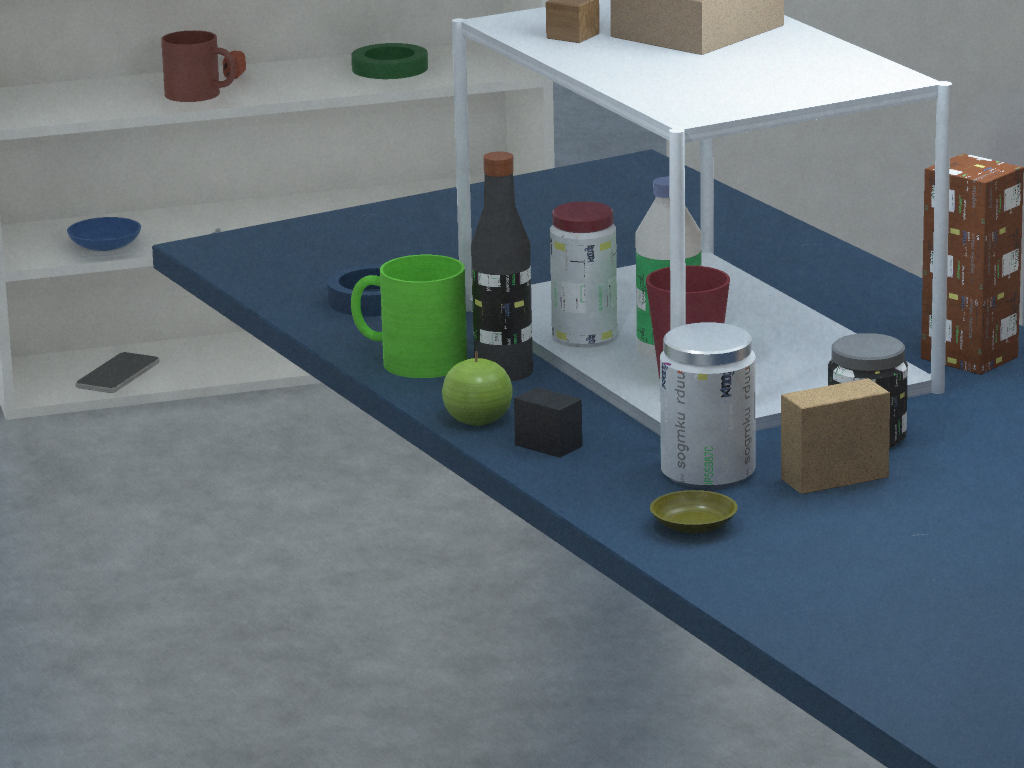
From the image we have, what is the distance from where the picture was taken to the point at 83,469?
5.046m

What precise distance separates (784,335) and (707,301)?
199 millimetres

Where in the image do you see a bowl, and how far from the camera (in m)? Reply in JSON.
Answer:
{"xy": [693, 510], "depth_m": 3.267}

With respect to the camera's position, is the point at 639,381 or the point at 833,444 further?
the point at 639,381

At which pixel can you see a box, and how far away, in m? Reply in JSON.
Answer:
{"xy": [977, 263], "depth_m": 3.548}

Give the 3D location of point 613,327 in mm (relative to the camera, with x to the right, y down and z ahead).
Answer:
(105, -58, 3653)

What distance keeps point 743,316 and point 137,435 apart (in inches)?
64.91

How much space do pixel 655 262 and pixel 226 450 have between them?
1.641 meters

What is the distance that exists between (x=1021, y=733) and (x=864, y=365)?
614 mm

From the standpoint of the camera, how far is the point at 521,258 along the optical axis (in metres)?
3.561

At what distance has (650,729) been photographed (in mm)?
4238

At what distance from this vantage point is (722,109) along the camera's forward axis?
3.368 meters

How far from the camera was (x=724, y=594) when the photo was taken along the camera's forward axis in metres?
3.102

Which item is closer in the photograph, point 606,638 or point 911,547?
point 911,547

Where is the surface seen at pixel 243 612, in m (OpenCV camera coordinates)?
(-0.347, 0.296, 4.578)

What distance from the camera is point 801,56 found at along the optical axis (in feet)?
11.592

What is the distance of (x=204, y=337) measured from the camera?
18.051ft

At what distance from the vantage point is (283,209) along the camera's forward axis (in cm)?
540.0

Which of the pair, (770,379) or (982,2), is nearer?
(770,379)
